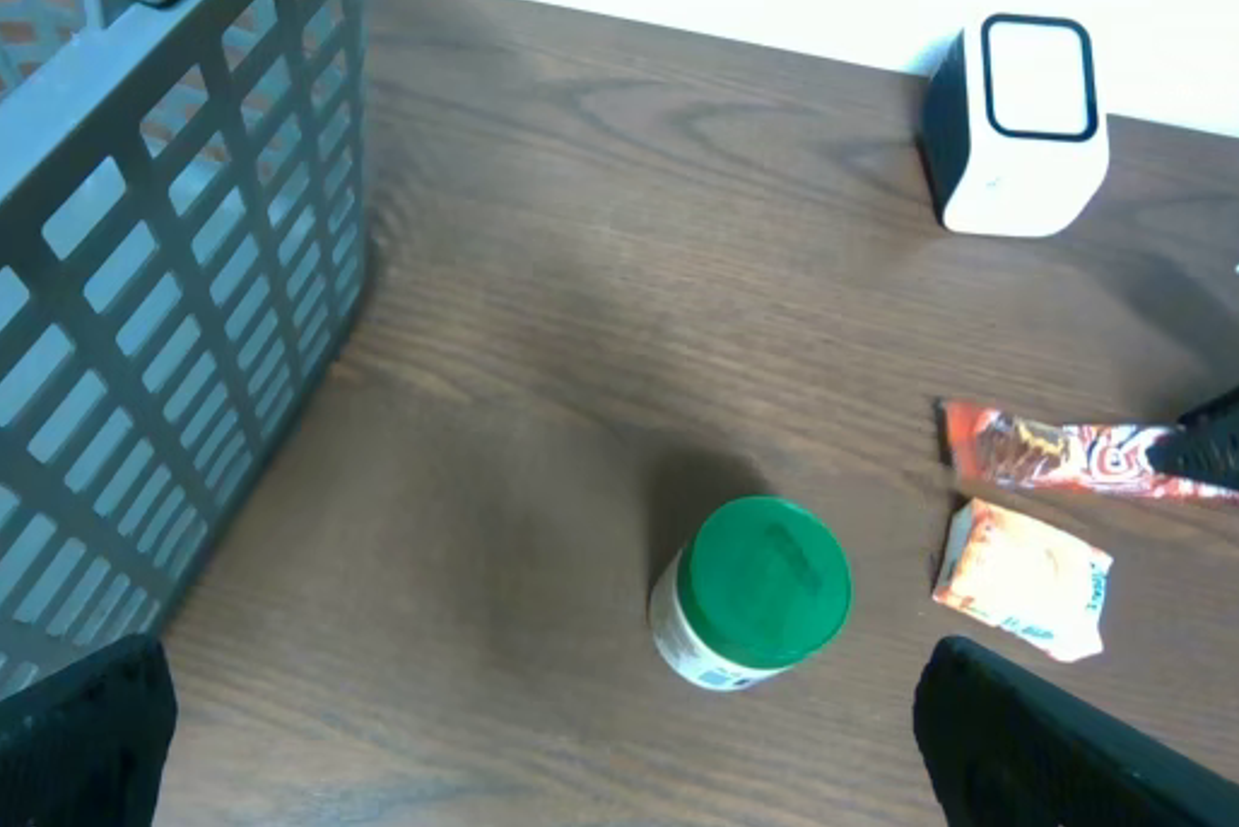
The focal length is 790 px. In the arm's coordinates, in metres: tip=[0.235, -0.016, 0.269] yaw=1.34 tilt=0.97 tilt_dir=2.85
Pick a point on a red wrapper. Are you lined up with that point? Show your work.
Red wrapper: pixel (1028, 454)
Where the gripper would land if lowered vertically: (476, 793)
Error right in the picture ~ 0.303 m
Error up in the picture ~ 0.174 m
Picture right, in the arm's axes = (cos(yaw), sin(yaw)) = (cos(1.34), sin(1.34)) = (0.229, 0.973)
Picture up, in the arm's axes = (-sin(yaw), cos(yaw)) = (-0.973, 0.229)
Move = error right * picture right + error up * picture up = 0.303 * (0.229, 0.973) + 0.174 * (-0.973, 0.229) = (-0.100, 0.335) m
Goal = tip + move = (0.235, -0.016) + (-0.100, 0.335) = (0.135, 0.319) m
Distance to move = sqrt((-0.100)**2 + 0.335**2) = 0.350 m
Lined up (within 0.02 m)? 0.350 >= 0.02, so no
